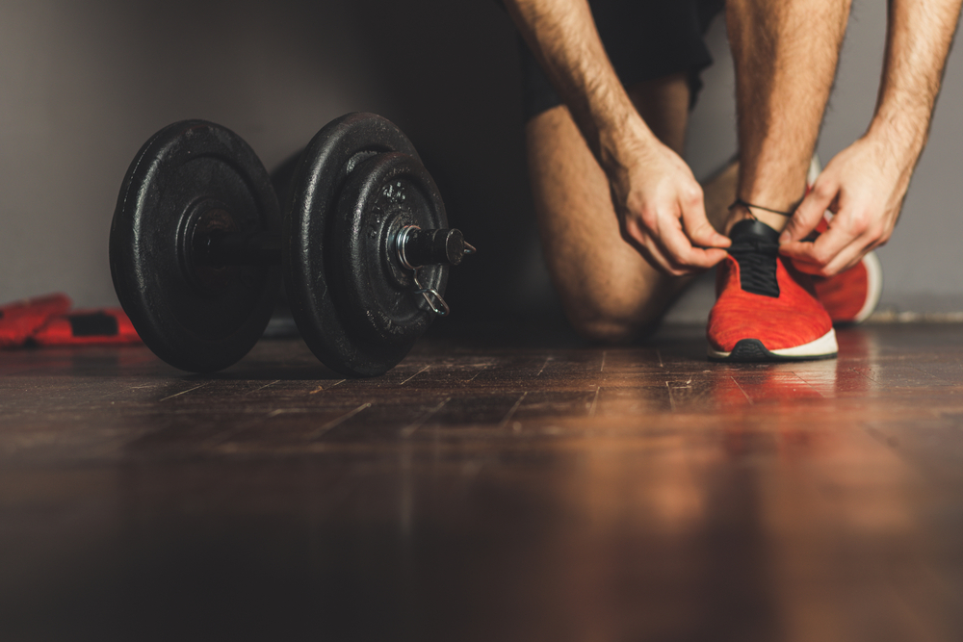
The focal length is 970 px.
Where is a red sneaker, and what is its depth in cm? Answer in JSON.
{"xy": [766, 304], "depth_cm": 87.6}
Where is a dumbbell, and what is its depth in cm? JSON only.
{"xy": [248, 246], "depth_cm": 81.1}
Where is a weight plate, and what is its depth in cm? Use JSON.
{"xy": [319, 241], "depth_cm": 74.5}
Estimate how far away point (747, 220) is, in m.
0.911
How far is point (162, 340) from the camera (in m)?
0.790
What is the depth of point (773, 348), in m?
0.847
